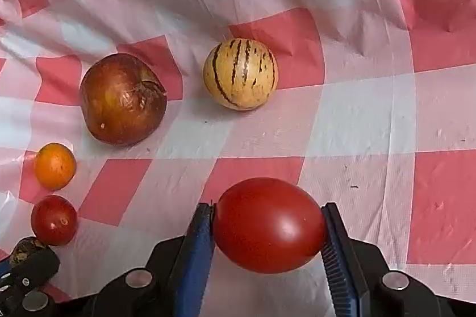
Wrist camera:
To shift a zoomed-in viewing window from the pomegranate over to the melon, would the window move left or right?
Right.

Would the small tomato at x=54, y=220 have to shift left in the image to move horizontally toward the melon?
No.

Suppose someone insists the oval red tomato at x=268, y=225 is not closer to the camera than the melon. Are they wrong or right?
Wrong.

Facing the camera, which way do I nudge the oval red tomato at x=268, y=225 so it gets nearer the pomegranate, my left or right?
Right.

From the viewpoint of someone looking back toward the camera, is the small tomato at x=54, y=220 on their right or left?
Right.

A laser rangefinder at the camera fires one pulse that strikes both the oval red tomato at x=268, y=225 and the pomegranate. Does the reflection off the oval red tomato at x=268, y=225 come back earlier?
Yes.

